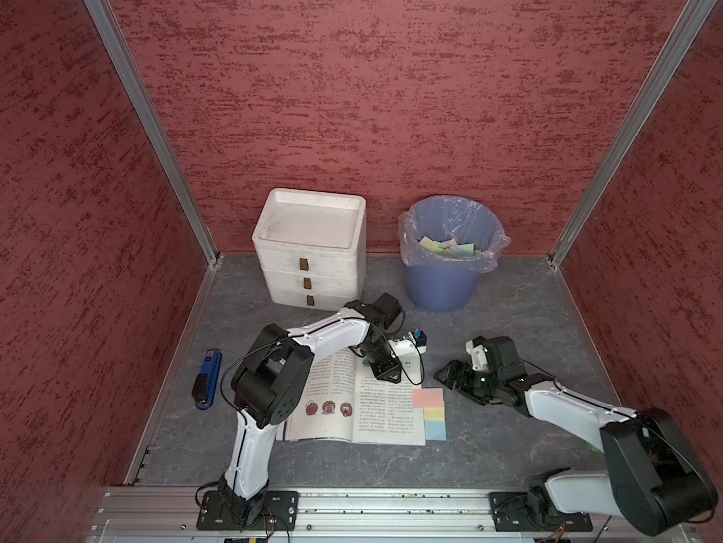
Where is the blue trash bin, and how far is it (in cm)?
(442, 284), 98.3 cm
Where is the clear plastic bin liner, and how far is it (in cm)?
(441, 230), 106.3 cm
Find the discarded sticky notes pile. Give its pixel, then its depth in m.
(449, 246), 1.061 m
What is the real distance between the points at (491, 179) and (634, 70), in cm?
38.0
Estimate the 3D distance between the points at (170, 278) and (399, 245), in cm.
64.9
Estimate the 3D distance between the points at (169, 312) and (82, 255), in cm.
33.8
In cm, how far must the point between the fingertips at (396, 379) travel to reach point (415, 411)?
8.7
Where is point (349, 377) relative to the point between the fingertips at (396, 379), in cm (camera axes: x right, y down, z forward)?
-11.9, -0.5, 0.1
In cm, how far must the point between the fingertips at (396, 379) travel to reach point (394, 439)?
13.8
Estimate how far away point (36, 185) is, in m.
0.604
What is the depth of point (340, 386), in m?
0.884
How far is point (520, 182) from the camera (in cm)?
104.6
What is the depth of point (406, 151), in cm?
97.1
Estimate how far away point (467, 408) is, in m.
0.901
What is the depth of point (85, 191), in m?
0.710
